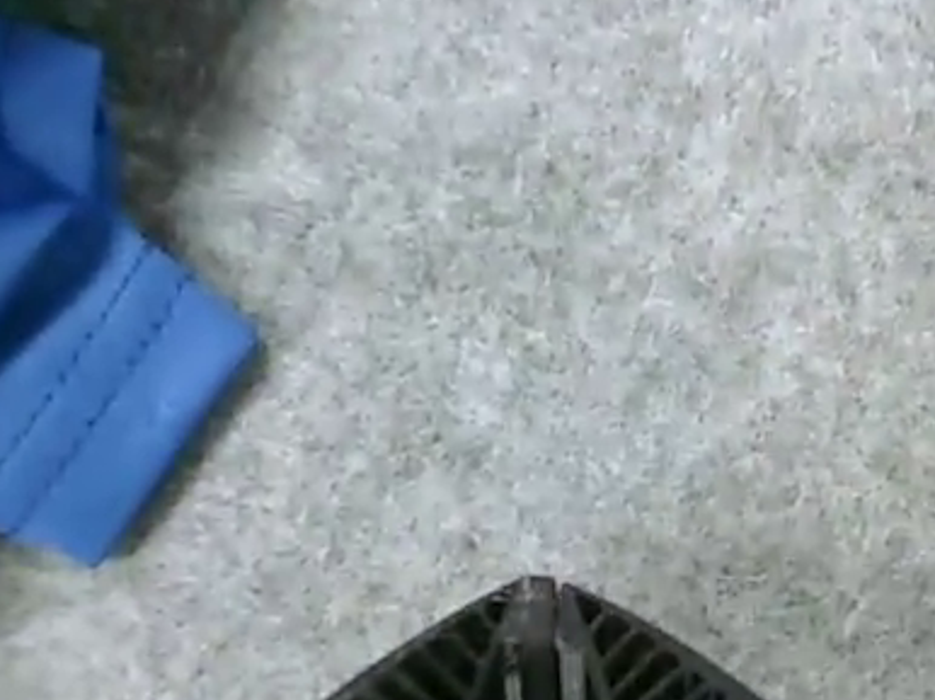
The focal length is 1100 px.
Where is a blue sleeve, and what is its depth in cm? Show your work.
Position in the image: (35, 359)
Edges: (49, 35), (49, 546)
Size in the image = 546 - 35 = 511 px
True size ≈ 6.0 cm
Depth = focal length * true size / size in the image = 1100 * 6.0 / 511 = 12.9 cm
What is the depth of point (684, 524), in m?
0.151
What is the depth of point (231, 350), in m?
0.141
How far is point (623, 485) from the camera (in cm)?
15.0
